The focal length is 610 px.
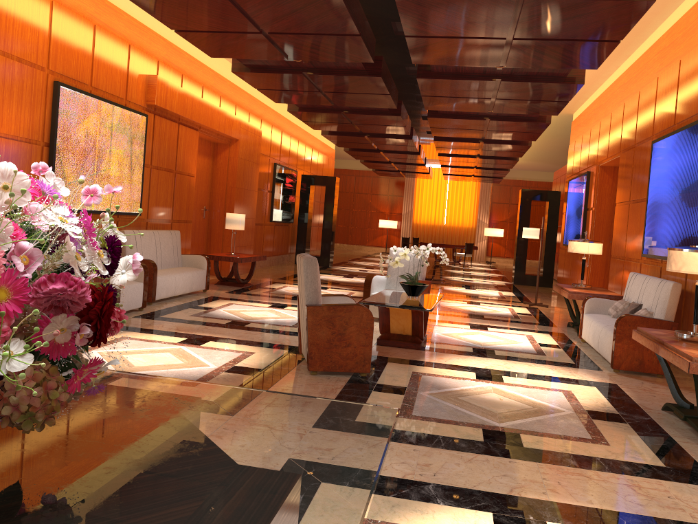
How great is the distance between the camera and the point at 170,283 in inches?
325

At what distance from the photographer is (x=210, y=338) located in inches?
242

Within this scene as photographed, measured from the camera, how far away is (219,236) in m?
12.2

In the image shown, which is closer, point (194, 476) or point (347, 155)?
point (194, 476)

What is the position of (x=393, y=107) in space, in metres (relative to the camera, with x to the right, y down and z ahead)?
(0.77, -2.63, 10.28)

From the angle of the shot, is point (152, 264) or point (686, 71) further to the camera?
point (152, 264)

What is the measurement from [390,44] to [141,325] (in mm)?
5932

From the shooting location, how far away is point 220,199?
12.1m

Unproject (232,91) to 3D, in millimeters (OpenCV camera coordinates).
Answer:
(-2294, -3362, 11860)

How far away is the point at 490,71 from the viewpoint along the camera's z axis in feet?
25.8

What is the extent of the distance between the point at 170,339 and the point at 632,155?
676 cm

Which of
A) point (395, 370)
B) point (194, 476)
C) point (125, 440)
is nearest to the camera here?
point (194, 476)

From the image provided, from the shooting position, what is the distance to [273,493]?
3.85 ft

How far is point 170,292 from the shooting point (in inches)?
326

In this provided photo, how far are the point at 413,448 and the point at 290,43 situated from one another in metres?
5.07

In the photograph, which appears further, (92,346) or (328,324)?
(328,324)

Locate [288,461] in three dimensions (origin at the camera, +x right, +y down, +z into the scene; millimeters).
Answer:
(-130, 429, 1332)

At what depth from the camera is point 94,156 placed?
24.6 feet

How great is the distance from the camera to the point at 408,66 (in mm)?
10868

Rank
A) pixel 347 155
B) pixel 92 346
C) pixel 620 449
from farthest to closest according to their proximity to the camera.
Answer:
pixel 347 155
pixel 620 449
pixel 92 346

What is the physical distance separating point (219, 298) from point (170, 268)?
84cm

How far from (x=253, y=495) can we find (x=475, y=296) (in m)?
11.4

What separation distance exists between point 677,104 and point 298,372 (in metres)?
5.36
